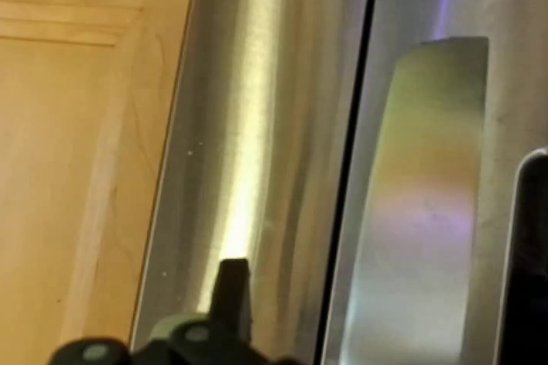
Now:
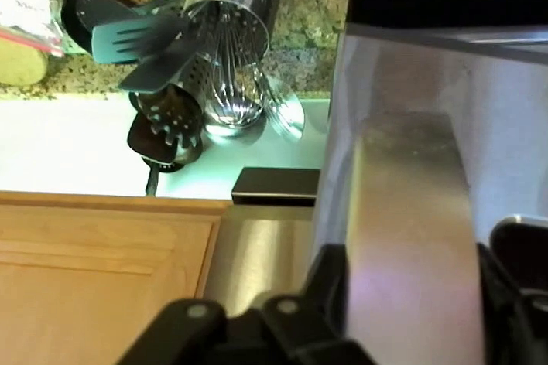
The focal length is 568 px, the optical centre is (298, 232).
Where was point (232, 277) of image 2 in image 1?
[227, 47]
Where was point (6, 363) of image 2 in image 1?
out of view
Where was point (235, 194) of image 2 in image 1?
out of view
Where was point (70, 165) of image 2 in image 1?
out of view
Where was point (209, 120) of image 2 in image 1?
out of view
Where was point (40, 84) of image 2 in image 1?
out of view
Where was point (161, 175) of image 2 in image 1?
out of view
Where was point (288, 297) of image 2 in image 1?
on the gripper
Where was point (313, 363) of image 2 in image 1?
on the gripper
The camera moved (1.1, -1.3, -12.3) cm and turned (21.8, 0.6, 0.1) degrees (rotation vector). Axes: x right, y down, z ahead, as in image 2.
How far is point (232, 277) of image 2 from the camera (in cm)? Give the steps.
In image 1: (227, 47)
Lens distortion: small
With the camera's turn undone = (227, 47) rotated by (-21.8, -0.6, -0.1) degrees = (224, 269)
Shift in x = 224 - 232 = -8 px, too small to triangulate
Depth by eye ≈ 36.0 cm
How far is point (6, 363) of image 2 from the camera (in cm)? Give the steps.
In image 1: out of view, so can't triangulate
Depth by eye ≈ 46.4 cm
